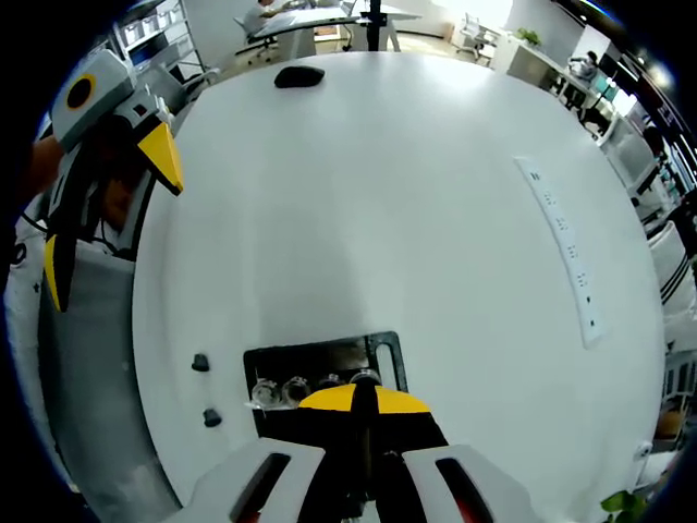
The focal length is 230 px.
Q: Quick sanity check: pixel (429,351) more than 25 cm out from the camera?
A: Nope
Q: What's the camera's distance to the vials at (264,392)? Measure in cm. Digits only.
A: 12.9
Q: Out of pixel (423,338) and pixel (436,142), which one is the farther away?
A: pixel (436,142)
Q: farther from camera: pixel (347,295) or pixel (227,147)?
A: pixel (227,147)
